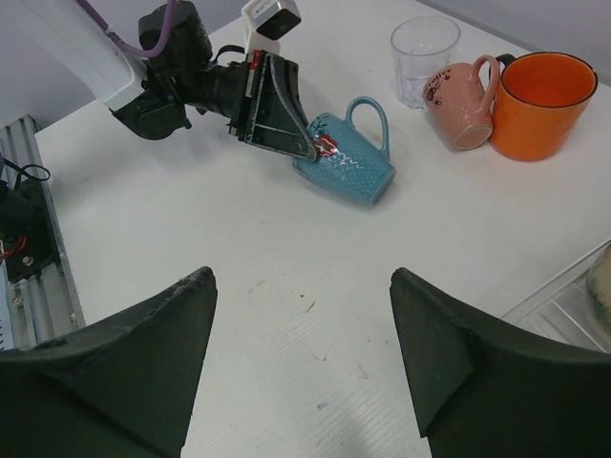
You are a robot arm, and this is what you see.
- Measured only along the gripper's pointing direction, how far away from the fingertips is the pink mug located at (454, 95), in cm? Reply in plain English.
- Along where the gripper points, the separation between its tips and the pink mug located at (454, 95) is 31.2 centimetres.
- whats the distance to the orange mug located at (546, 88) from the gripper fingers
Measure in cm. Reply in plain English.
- The orange mug located at (546, 88) is located 42.6 centimetres from the end effector's fingertips.
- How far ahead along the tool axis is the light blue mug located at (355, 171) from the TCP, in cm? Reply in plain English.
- The gripper's remaining advance to be level with the light blue mug located at (355, 171) is 22.8 centimetres.
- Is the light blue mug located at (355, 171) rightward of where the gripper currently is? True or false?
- True.
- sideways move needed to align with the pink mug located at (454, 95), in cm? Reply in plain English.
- The side offset from the fingertips to the pink mug located at (454, 95) works out to 17.2 centimetres right.
